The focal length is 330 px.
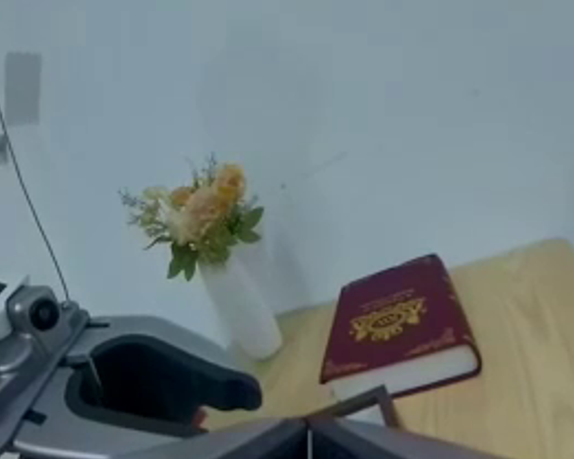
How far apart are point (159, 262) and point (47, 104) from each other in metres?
0.55

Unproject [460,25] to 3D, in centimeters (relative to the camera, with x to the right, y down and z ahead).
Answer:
(23.4, -28.5, 38.8)

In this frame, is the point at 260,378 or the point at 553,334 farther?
the point at 260,378

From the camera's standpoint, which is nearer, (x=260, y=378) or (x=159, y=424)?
(x=159, y=424)

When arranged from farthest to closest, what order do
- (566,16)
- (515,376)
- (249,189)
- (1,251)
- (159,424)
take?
1. (1,251)
2. (249,189)
3. (566,16)
4. (515,376)
5. (159,424)

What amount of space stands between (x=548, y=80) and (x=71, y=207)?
1.05 meters

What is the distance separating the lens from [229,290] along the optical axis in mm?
492

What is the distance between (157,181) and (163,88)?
0.615 feet

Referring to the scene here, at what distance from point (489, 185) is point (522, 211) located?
0.208 ft

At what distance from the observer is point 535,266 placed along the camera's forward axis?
0.38 metres

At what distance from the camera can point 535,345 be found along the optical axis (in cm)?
26.6

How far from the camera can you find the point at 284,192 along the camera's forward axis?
1.859ft

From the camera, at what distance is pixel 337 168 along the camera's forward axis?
52.0cm

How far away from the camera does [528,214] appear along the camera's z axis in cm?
41.6

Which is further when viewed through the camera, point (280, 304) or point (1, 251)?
point (1, 251)

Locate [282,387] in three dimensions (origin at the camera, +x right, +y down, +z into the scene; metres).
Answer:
(-0.007, 0.213, 0.417)

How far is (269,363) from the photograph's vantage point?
0.49 meters

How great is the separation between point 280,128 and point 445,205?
0.947 ft

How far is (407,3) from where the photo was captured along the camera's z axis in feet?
1.34

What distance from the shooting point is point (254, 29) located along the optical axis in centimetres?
50.8

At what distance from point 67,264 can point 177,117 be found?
56.5 centimetres

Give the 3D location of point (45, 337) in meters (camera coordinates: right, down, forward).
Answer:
(-0.127, 0.054, 0.148)

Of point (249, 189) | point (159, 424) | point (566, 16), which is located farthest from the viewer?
point (249, 189)
